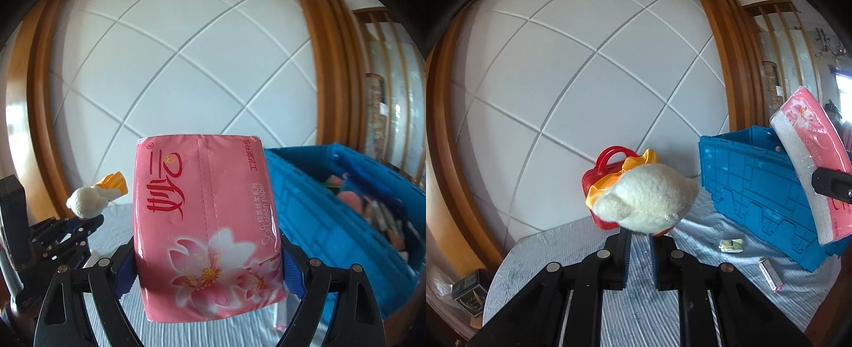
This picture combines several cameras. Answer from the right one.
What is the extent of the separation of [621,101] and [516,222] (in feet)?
2.46

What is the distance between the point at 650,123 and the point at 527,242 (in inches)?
32.17

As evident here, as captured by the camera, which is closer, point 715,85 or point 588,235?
point 588,235

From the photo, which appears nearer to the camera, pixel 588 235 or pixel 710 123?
pixel 588 235

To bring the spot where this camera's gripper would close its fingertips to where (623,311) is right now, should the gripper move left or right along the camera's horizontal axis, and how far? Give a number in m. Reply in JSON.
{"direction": "left", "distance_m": 0.039}

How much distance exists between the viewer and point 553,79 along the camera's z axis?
1.660 ft

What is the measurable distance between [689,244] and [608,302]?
310mm

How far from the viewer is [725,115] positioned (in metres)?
0.92

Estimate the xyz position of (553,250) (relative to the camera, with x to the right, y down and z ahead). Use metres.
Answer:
(-0.341, 0.280, 0.549)

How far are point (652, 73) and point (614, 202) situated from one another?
0.78m

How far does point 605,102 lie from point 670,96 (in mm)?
329

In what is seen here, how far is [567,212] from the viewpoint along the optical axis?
707 mm

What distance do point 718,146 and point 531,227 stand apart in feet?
2.82

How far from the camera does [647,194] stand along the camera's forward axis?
0.265ft

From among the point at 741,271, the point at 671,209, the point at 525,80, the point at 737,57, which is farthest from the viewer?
the point at 737,57

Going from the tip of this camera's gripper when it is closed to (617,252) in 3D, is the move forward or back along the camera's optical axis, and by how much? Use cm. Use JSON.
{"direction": "back", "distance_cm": 4.7}

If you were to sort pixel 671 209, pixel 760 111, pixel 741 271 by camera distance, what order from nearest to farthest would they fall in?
pixel 671 209, pixel 741 271, pixel 760 111

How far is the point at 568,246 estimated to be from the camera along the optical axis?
56.6cm

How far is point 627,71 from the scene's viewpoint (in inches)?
24.20

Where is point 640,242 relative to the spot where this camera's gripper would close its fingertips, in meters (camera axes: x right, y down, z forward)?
(0.008, 0.179, 0.416)

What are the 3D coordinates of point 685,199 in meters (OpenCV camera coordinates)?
(0.025, 0.010, 0.085)

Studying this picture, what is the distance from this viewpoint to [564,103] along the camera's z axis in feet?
1.84

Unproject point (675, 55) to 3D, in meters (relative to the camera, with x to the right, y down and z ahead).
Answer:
(0.198, -0.664, 0.664)

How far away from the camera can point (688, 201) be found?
8.7 cm

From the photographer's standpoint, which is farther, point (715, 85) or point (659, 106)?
point (715, 85)

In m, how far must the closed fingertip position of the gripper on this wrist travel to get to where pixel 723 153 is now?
0.42

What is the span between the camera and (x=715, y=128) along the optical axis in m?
0.91
